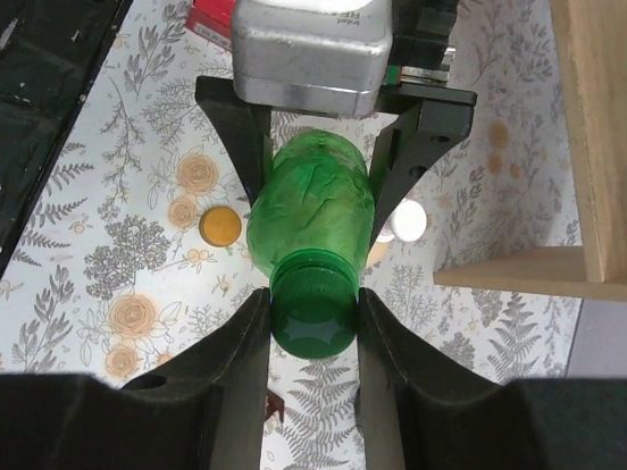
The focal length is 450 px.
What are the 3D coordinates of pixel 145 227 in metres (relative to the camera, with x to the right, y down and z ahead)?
(-0.156, -0.007, 0.416)

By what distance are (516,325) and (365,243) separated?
19.95 inches

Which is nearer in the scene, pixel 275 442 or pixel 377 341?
pixel 377 341

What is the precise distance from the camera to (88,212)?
0.397 metres

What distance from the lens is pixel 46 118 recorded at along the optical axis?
0.389m

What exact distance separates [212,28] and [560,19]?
0.302 m

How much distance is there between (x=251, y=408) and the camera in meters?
0.084

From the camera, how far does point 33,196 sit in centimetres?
38.3

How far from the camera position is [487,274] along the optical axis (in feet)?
1.592

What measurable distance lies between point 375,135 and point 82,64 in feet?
1.011

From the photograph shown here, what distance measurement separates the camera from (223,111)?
7.01 inches

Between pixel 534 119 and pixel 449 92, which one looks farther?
pixel 534 119

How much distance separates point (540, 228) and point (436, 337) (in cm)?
23.5

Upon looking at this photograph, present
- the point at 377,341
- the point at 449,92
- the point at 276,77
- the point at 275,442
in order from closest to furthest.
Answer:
1. the point at 377,341
2. the point at 276,77
3. the point at 449,92
4. the point at 275,442

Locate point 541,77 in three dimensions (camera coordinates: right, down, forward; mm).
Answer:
(333, -230, 647)

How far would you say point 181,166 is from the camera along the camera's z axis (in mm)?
431

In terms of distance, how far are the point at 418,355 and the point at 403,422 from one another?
3.6cm

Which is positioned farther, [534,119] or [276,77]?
[534,119]

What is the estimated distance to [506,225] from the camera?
1.989ft

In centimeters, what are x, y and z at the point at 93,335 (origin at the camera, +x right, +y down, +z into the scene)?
(-19.5, 8.9, 39.5)

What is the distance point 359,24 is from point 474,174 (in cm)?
51.4

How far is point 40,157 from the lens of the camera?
0.387 meters

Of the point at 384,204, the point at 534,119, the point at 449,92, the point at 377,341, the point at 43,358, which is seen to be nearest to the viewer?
the point at 377,341
